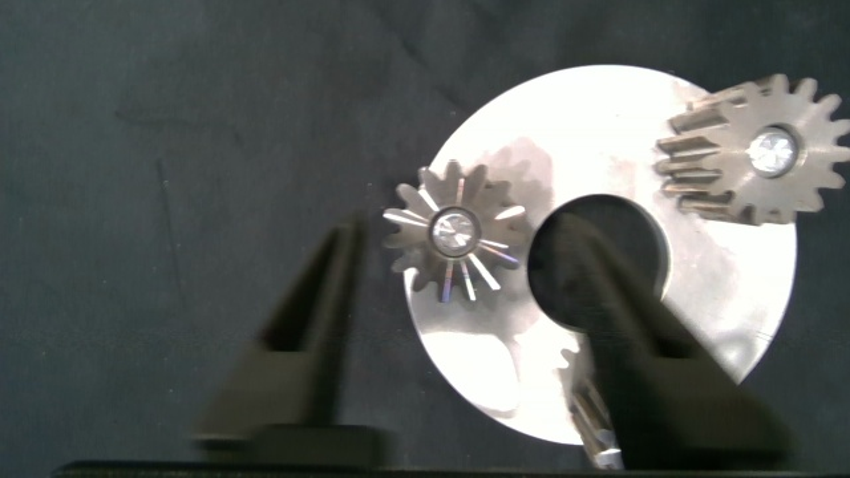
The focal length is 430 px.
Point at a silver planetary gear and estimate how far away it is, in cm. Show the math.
Pixel: (753, 153)
Opposite edges: (753, 82), (753, 223)
Size in pixels = 223 − 82 = 141 px
Physical size ≈ 4.2 cm
Depth = focal length × physical size ÷ size in pixels = 430 × 4.2 ÷ 141 = 12.8 cm
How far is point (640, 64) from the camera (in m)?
0.152
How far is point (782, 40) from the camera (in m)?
0.150
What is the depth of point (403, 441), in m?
0.171
